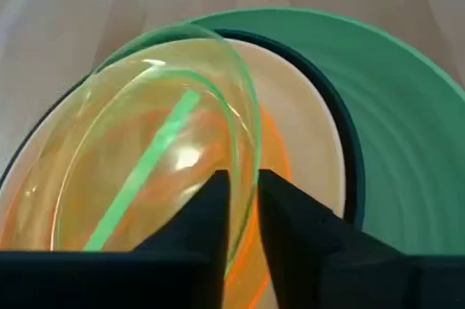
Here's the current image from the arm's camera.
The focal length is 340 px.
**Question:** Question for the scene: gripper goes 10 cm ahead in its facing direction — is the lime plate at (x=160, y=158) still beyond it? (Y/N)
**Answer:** N

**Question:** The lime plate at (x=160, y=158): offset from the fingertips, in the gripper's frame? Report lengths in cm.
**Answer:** Left 3.7 cm, down 2.5 cm, forward 7.0 cm

